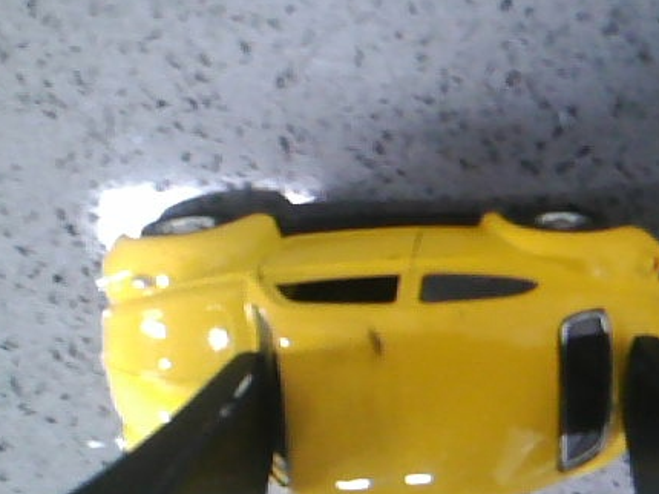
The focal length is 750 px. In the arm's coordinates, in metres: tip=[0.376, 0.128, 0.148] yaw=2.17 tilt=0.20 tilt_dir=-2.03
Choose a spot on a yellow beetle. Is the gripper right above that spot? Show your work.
Yellow beetle: pixel (449, 345)
Where the gripper would land: (461, 404)
Error right in the image ≈ -0.001 m
Error up in the image ≈ 0.011 m
Image right, in the arm's axes = (cos(yaw), sin(yaw)) = (cos(2.17), sin(2.17)) = (-0.564, 0.826)
Image up, in the arm's axes = (-sin(yaw), cos(yaw)) = (-0.826, -0.564)
Move = error right × image right + error up × image up = -0.001 × (-0.564, 0.826) + 0.011 × (-0.826, -0.564) = (-0.009, -0.007) m
Target = tip + move = (0.376, 0.128) + (-0.009, -0.007) = (0.367, 0.121) m
Distance to move = √((-0.009)² + (-0.007)²) = 0.011 m
Lined up (within 0.02 m)? 0.011 < 0.02, so yes
